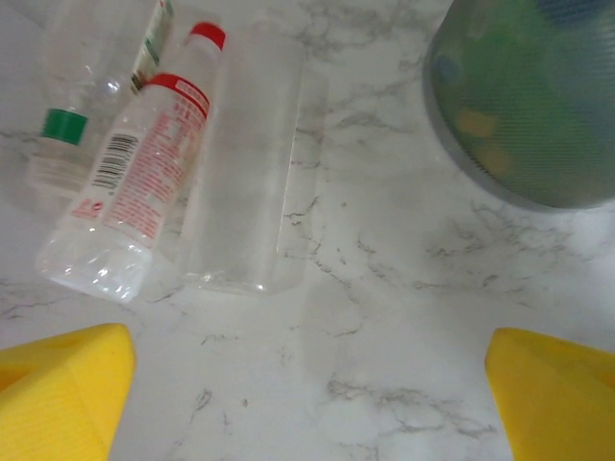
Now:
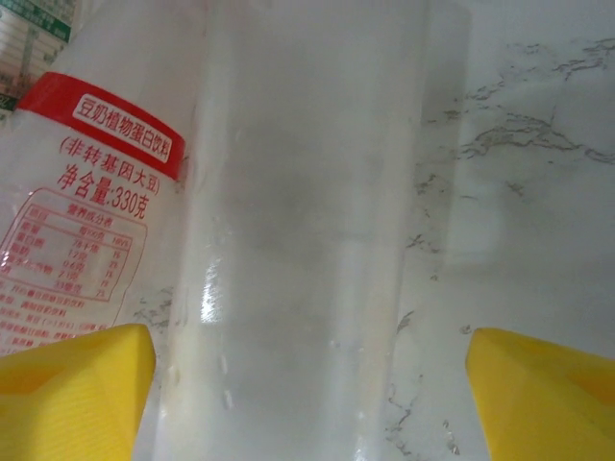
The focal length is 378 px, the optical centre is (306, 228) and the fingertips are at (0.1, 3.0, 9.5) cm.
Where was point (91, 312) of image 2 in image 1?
[181, 162]
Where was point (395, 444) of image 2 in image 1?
[313, 260]
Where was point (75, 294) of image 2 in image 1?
[177, 151]
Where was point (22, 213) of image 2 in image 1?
[159, 117]
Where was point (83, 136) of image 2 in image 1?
[180, 95]
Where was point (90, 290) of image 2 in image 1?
[183, 150]
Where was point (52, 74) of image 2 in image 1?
[166, 73]
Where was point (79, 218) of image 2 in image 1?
[180, 123]
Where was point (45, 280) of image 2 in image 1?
[167, 142]
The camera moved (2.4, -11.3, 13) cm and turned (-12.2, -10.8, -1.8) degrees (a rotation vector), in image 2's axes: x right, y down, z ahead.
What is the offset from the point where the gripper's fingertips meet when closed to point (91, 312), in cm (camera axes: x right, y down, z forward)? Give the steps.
Same point in image 1: (181, 162)
Lens distortion: small
With the camera's turn undone = (181, 162) rotated by (12.2, 10.8, 1.8) degrees = (255, 76)
Parallax in y = 76 - 312 = -236 px
Pixels from centre = 76 - 228 = -152 px
Depth = (focal length * move down - pixels from centre * move ahead) / parallax = (378 * (-11.3) - (-152) * 13) / (-236) = (-4271.4 - (-1976)) / (-236) = -2295.4 / (-236) = 9.7 cm
Right of the camera = (x - centre x) * depth / focal length = (91 - 306) * 9.7 / 378 = -5.5 cm
Down from the camera = (y - centre y) * depth / focal length = (312 - 228) * 9.7 / 378 = 2.2 cm
Offset = (right, down, depth) - fingertips = (-5.5, 2.2, 9.7) - (0.1, 3.0, 9.5) = (-5.6, -0.8, 0.2) cm
Would closing now pinch that exact spot? no
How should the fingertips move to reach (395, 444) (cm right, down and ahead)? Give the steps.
Same point in image 1: (313, 260)
Lens distortion: small
With the camera's turn undone = (313, 260) rotated by (12.2, 10.8, 1.8) degrees = (386, 180)
Parallax in y = 180 - 444 = -264 px
Pixels from centre = 180 - 228 = -48 px
Depth = (focal length * move down - pixels from centre * move ahead) / parallax = (378 * (-11.3) - (-48) * 13) / (-264) = (-4271.4 - (-624)) / (-264) = -3647.4 / (-264) = 13.8 cm
Right of the camera = (x - centre x) * depth / focal length = (395 - 306) * 13.8 / 378 = 3.2 cm
Down from the camera = (y - centre y) * depth / focal length = (444 - 228) * 13.8 / 378 = 7.9 cm
Offset = (right, down, depth) - fingertips = (3.2, 7.9, 13.8) - (0.1, 3.0, 9.5) = (3.1, 4.9, 4.3) cm
Would closing now pinch that exact spot? no
